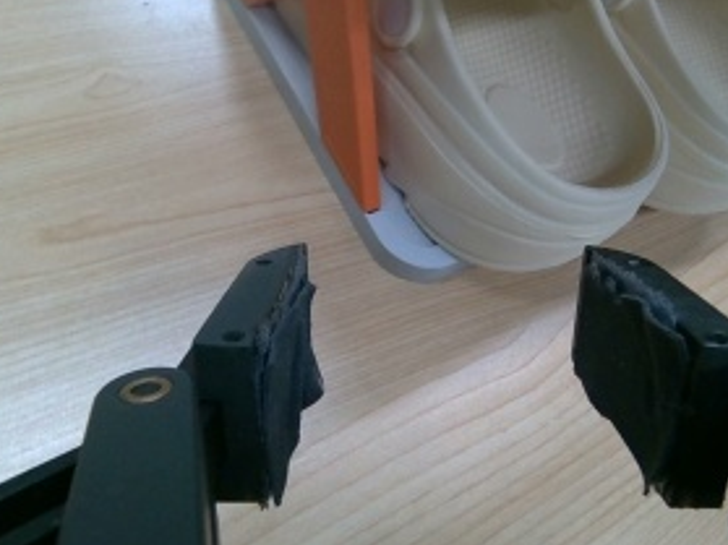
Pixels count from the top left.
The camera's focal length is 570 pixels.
Q: The spot at pixel (429, 405) is how far from the spot at pixel (3, 113)? (Unit: inches) Leave out the unit.
A: 7.3
Q: How far is the spot at pixel (541, 6) beyond the spot at pixel (497, 162) as seen from the camera? (Unit: inches) Leave out the unit.
A: 1.9
Q: Please report the distance between the lens and the spot at pixel (340, 415). (Unit: inches) Leave out the unit.
A: 7.4
